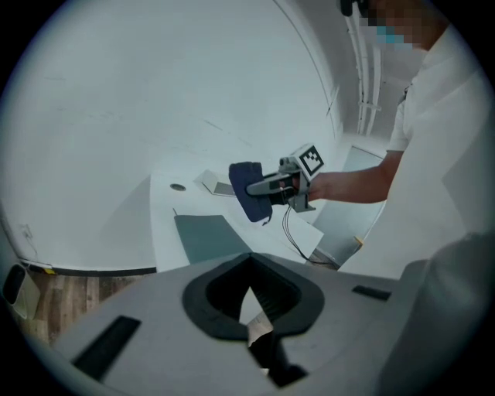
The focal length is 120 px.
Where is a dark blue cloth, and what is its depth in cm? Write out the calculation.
Pixel: (243, 173)
Endpoints: (242, 163), (257, 220)
Size in the image = √((257 − 242)² + (220 − 163)²) = 59 px
Real size ≈ 13.5 cm
Distance = focal length × real size / size in the image = 120 × 13.5 / 59 = 27.5 cm
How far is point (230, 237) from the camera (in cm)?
29.6
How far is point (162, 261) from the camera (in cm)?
15.9
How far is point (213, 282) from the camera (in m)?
0.06
